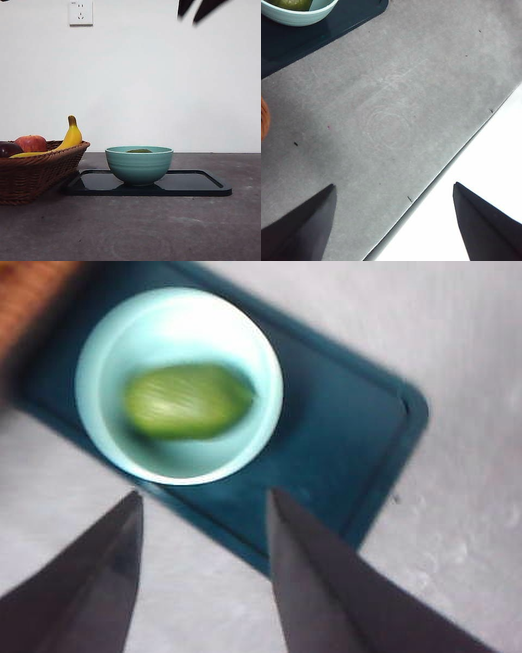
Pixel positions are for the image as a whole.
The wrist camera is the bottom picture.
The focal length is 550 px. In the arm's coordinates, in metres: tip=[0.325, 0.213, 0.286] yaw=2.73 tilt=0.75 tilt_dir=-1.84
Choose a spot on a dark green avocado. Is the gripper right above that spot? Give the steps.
Dark green avocado: pixel (189, 400)
Spot straight below the gripper: (248, 560)
Offset right in the picture ≈ -0.032 m
Offset up in the picture ≈ 0.090 m
Picture right, in the arm's axes = (cos(yaw), sin(yaw)) = (cos(2.73), sin(2.73)) = (-0.916, 0.400)
Picture up, in the arm's axes = (-sin(yaw), cos(yaw)) = (-0.400, -0.916)
Move = offset right × picture right + offset up × picture up = -0.032 × (-0.916, 0.400) + 0.090 × (-0.400, -0.916) = (-0.007, -0.095) m
New position = tip + move = (0.325, 0.213) + (-0.007, -0.095) = (0.318, 0.118) m
Distance to move = √((-0.007)² + (-0.095)²) = 0.095 m
Lined up (within 0.02 m)? 0.095 ≥ 0.02, so no
